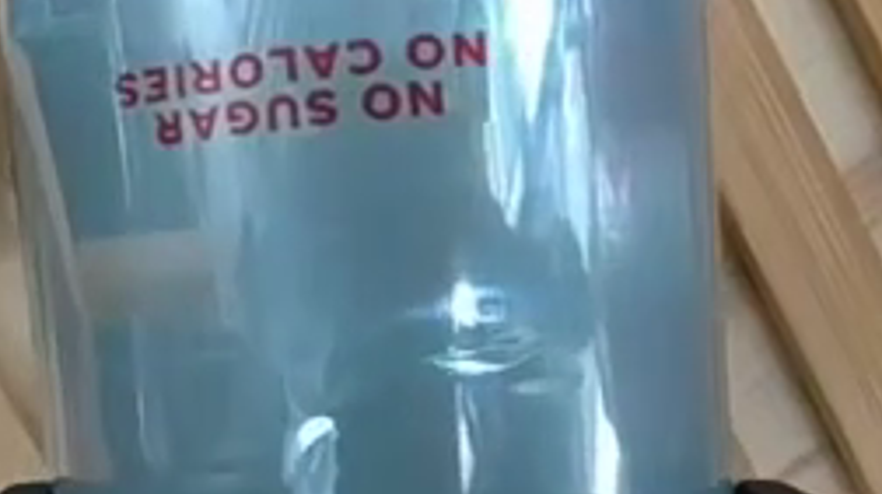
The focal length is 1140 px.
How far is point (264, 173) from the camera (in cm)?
8.1
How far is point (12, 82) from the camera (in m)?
0.093
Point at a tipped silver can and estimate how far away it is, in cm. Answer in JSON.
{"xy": [379, 369], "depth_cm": 8.1}
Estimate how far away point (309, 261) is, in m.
0.081
